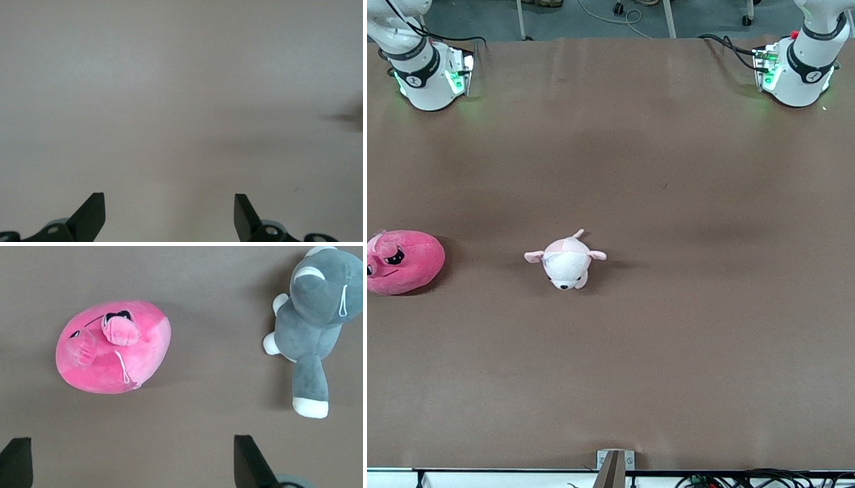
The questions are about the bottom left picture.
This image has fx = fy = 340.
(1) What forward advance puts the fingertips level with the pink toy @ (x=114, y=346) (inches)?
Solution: Approx. 12.0 inches.
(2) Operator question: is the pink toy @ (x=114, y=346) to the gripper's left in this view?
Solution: Yes.
